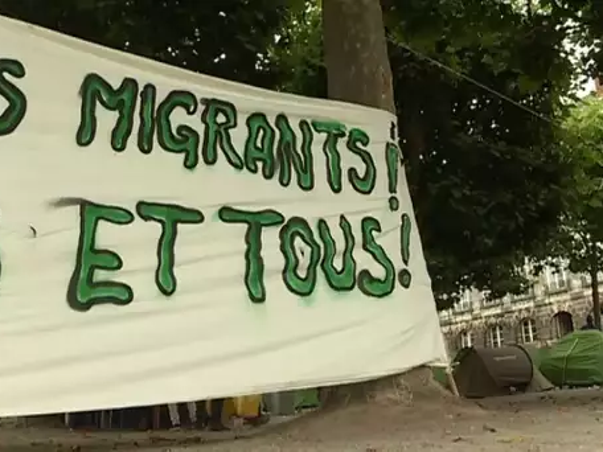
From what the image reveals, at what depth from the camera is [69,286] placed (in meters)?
4.13

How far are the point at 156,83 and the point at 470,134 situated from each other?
8.23 metres

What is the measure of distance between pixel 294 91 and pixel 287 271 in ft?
24.1

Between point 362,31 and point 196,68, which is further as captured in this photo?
point 196,68

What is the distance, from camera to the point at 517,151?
1211 cm

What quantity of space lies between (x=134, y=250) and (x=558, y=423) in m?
3.39

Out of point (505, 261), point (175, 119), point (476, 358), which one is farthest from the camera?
point (476, 358)

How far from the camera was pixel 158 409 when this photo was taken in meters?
12.0

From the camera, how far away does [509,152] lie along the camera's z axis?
12.1 metres

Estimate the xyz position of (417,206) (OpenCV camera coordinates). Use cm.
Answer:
(164, -27, 1185)

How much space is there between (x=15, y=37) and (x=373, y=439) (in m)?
3.35

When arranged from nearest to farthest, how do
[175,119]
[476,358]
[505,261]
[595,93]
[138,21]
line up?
[175,119]
[138,21]
[505,261]
[476,358]
[595,93]

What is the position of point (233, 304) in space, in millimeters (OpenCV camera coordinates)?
(-387, 448, 4758)

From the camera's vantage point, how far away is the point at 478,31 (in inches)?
403

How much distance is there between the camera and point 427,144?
12.4 m

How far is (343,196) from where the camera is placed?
5632mm

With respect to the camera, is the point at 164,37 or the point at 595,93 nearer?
the point at 164,37

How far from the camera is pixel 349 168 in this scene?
5.77 metres

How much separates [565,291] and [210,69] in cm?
2997

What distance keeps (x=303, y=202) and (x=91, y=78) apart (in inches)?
60.6

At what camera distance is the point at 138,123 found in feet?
15.4

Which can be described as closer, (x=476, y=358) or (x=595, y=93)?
(x=476, y=358)

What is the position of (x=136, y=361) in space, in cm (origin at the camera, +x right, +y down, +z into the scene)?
(-84, 69, 424)
